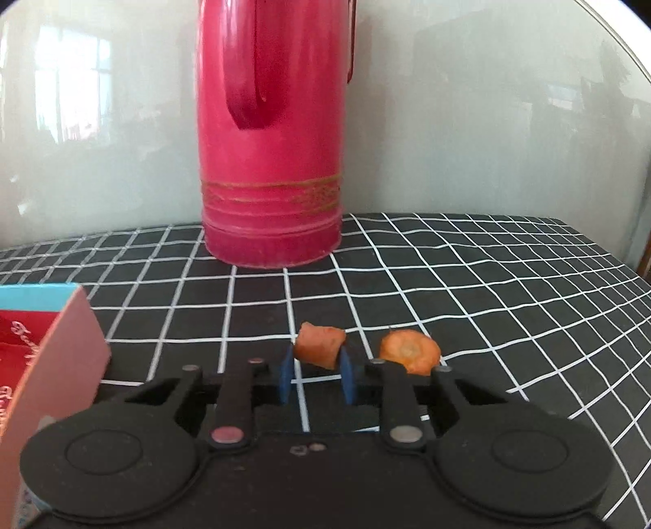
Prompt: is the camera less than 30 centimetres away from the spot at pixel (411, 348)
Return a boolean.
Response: true

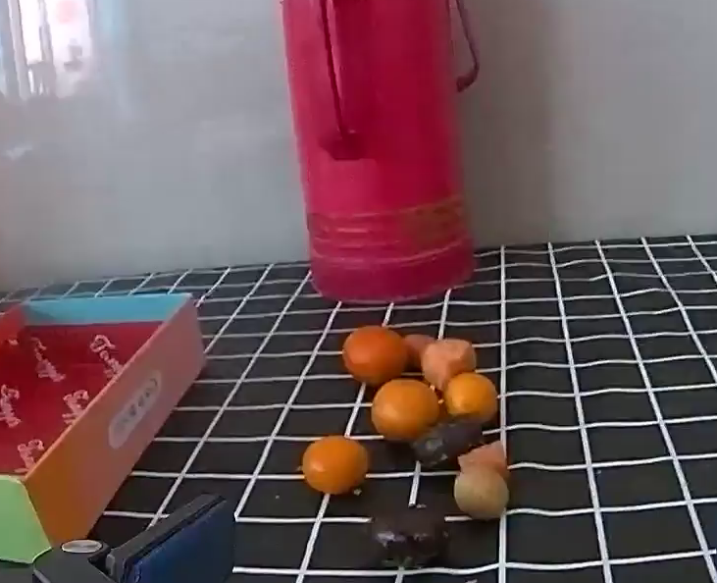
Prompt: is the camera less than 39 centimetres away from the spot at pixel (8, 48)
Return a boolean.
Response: false

